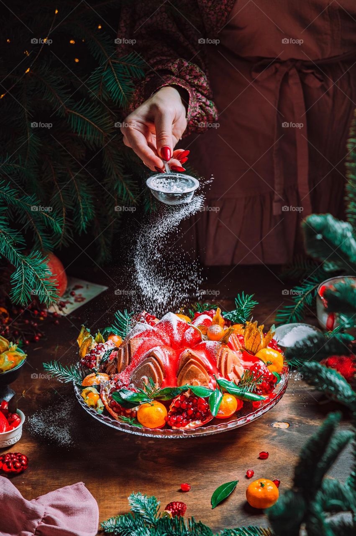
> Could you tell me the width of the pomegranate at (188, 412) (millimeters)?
67
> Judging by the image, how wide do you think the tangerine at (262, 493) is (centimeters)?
4.6
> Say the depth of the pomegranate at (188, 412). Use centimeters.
118.1
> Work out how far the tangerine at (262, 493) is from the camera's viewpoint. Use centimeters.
110.0
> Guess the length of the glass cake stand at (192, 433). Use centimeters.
29.2
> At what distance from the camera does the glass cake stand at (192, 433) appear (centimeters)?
116.0
